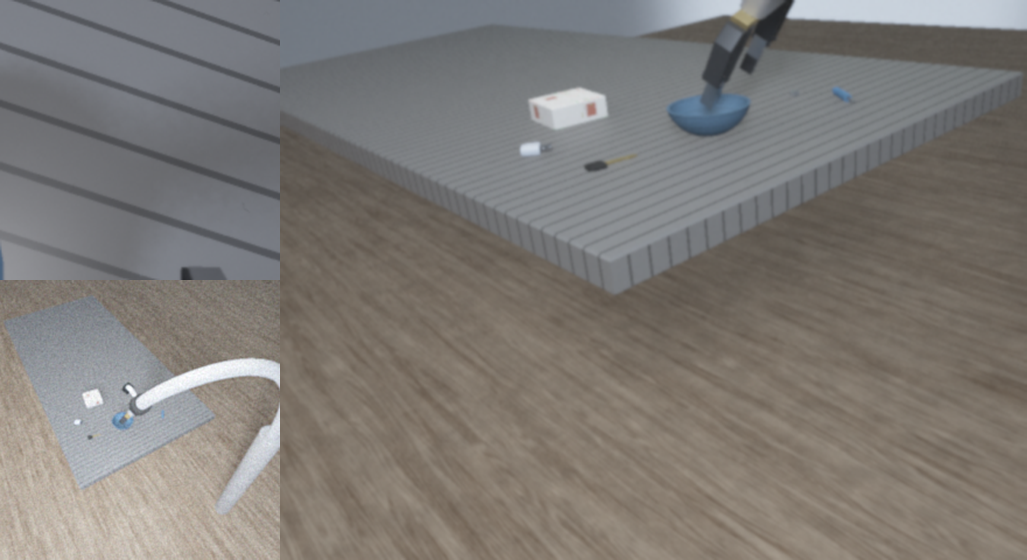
the spot at (46, 70) depth (from camera): 178 mm.
the spot at (160, 234) range from camera: 173 mm.
the spot at (96, 200) z-depth: 171 mm.
Euclidean the spot at (99, 207)–the spot at (160, 234): 21 mm.
direct distance the spot at (96, 200)–the spot at (46, 70): 45 mm.
the spot at (99, 207) distance from lens: 170 mm.
